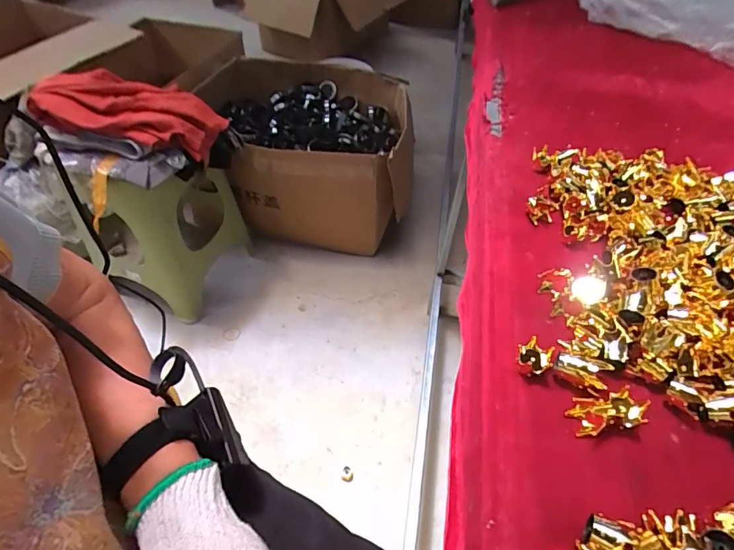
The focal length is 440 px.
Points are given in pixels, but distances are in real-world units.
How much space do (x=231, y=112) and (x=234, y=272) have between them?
1.789 feet

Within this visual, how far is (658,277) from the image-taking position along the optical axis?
0.404 metres

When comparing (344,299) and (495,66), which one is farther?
(344,299)

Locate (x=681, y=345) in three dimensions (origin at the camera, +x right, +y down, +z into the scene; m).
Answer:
(0.254, 0.057, 0.362)

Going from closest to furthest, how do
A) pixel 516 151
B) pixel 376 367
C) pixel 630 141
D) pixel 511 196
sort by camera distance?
pixel 511 196 < pixel 516 151 < pixel 630 141 < pixel 376 367

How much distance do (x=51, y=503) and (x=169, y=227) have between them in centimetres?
87.7

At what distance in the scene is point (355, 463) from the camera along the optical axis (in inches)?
40.30

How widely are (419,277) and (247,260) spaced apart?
542mm

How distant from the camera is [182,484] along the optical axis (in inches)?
11.52

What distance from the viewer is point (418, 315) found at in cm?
134.2

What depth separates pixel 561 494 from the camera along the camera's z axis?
31.2cm

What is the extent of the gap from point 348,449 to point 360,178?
2.331 ft

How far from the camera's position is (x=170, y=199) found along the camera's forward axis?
3.290 ft

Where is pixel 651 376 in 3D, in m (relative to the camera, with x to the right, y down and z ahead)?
(0.233, 0.083, 0.368)

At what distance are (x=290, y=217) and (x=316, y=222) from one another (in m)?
0.084

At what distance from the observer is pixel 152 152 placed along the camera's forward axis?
0.933m

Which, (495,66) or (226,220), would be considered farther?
(226,220)

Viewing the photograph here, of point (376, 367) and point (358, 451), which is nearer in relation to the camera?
point (358, 451)

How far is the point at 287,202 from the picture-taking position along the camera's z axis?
1.329 metres

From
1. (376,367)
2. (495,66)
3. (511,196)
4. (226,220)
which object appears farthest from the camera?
(226,220)

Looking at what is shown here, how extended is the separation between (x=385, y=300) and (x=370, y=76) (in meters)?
0.696

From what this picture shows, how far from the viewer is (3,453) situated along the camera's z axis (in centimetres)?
23.2

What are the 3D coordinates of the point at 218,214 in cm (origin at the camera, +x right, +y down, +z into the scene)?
(-45.9, -18.7, 136.6)
